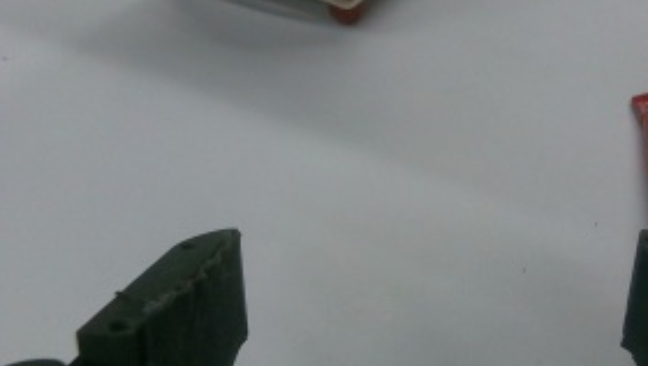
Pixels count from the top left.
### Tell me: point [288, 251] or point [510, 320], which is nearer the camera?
Point [510, 320]

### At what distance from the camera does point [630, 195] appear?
16.1cm

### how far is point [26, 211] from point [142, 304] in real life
14.3cm

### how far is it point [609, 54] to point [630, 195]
8.4cm

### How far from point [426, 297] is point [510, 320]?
2.5cm

